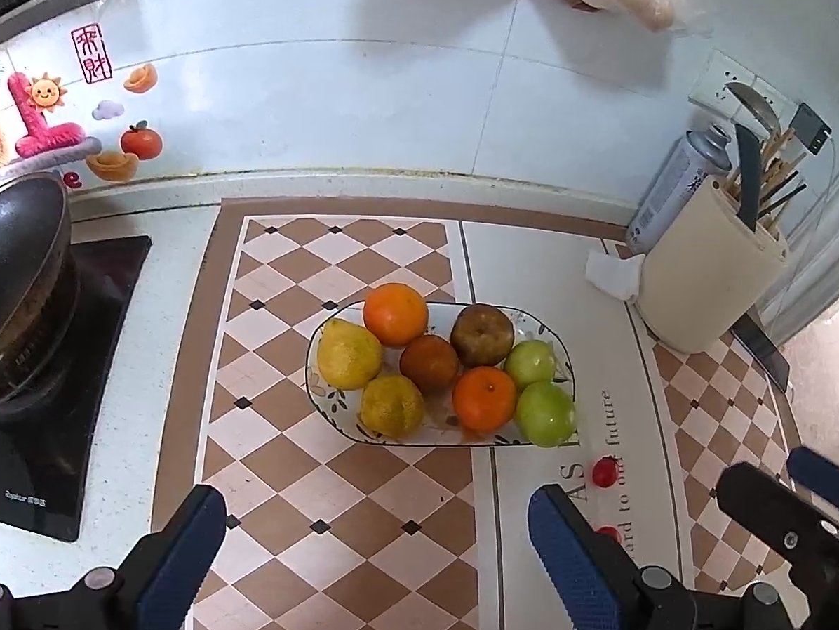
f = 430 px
<question>Does the lemon @ (350,356) have a width larger than 1 inch? Write 1 for yes and 0 for no.</question>
<answer>1</answer>
<question>How far is it from the lemon @ (350,356) over to the oval floral plate @ (440,429)? In inches, please. Digits only.</question>
<answer>4.4</answer>
